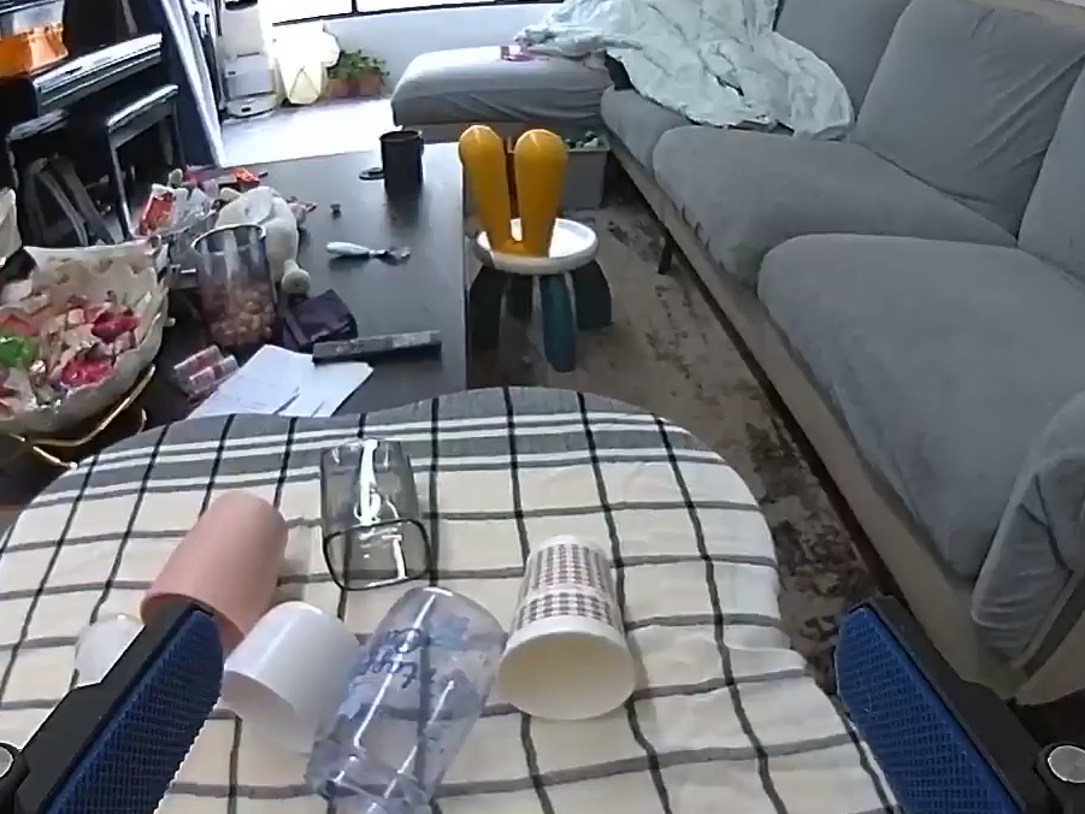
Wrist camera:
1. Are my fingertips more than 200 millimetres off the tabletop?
yes
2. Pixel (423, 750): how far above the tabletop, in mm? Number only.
50
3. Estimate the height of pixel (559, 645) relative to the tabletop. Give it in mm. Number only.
60
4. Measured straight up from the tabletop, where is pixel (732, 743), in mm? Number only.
0
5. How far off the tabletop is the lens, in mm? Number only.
367
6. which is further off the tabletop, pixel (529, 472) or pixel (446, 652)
pixel (446, 652)
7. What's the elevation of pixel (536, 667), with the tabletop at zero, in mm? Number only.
44
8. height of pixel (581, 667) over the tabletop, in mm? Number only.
44
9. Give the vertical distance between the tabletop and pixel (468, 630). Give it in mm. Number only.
63
